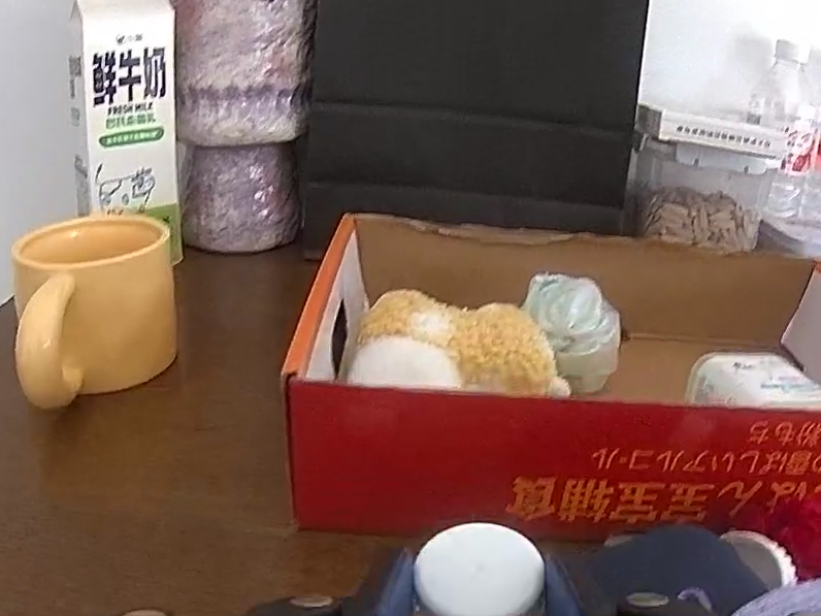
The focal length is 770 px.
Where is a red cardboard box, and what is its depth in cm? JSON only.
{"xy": [642, 474], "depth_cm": 30.1}
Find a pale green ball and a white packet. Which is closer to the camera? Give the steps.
Pale green ball: at (575, 329), depth: about 41.2 cm
White packet: at (760, 381), depth: about 37.4 cm
Depths: 37.4 < 41.2
Closer to the camera: white packet
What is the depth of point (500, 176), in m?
0.60
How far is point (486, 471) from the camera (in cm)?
29.6
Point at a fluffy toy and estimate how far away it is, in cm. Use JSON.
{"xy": [456, 339], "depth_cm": 37.2}
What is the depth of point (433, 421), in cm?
28.4
